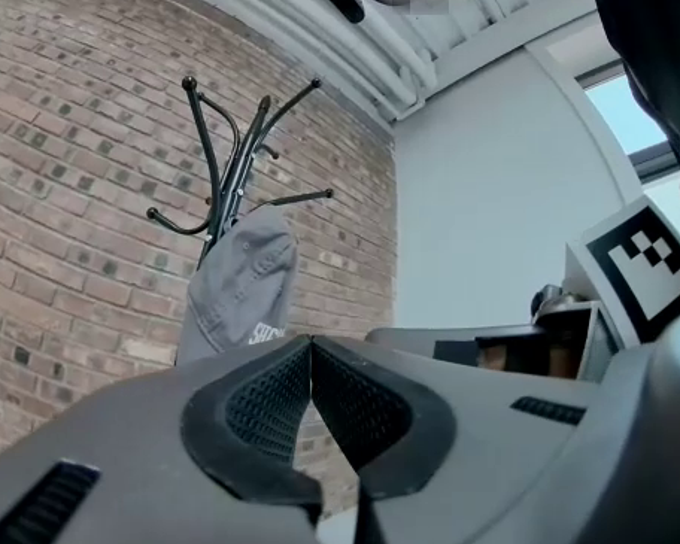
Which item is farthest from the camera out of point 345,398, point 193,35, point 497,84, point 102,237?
point 497,84

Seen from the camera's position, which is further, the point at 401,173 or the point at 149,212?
the point at 401,173

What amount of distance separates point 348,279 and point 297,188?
0.426 metres

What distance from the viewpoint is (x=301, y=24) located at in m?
0.687

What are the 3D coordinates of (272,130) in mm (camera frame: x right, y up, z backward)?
(-258, 551, -737)

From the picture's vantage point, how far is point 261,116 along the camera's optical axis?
412 millimetres

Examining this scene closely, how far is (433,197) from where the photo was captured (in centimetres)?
118.0

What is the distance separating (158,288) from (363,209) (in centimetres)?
90.8

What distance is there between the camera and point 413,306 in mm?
1131

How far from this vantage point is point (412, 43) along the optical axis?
100.9 centimetres

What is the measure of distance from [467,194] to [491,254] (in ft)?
1.105

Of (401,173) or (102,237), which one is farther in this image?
(401,173)

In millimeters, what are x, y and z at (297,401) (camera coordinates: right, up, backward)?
(-19, -63, -103)

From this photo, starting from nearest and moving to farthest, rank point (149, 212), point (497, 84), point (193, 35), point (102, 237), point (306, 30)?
point (149, 212)
point (102, 237)
point (193, 35)
point (306, 30)
point (497, 84)

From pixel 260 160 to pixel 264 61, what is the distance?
0.577m

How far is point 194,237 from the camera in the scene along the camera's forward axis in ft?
1.764

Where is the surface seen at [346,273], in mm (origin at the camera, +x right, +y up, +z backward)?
(28, -7, -946)

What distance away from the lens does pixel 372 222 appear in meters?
1.113

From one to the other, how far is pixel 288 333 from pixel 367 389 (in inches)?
27.48

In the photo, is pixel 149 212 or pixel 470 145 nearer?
pixel 149 212

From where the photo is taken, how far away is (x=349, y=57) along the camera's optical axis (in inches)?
34.61

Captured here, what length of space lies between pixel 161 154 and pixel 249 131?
1.072 ft

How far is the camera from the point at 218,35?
0.551 meters
